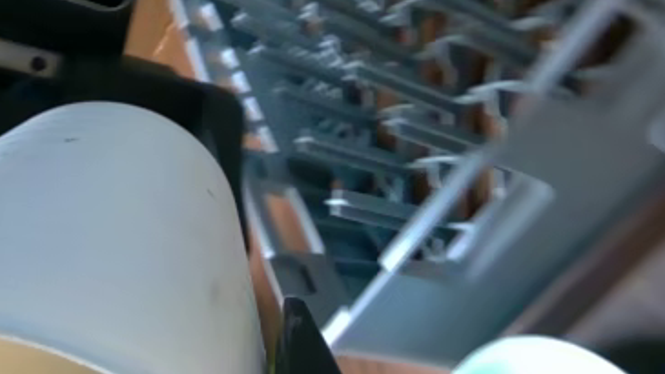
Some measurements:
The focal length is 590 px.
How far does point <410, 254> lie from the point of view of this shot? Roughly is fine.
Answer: I'd say 26 centimeters.
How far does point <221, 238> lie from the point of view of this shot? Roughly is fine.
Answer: I'd say 10 centimeters.
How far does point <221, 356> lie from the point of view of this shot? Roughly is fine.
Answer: I'd say 7 centimeters.
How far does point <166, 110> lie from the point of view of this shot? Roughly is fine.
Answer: I'd say 22 centimeters.
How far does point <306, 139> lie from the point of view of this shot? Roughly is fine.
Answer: I'd say 34 centimeters.
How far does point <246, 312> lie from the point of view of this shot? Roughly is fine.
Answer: I'd say 9 centimeters.
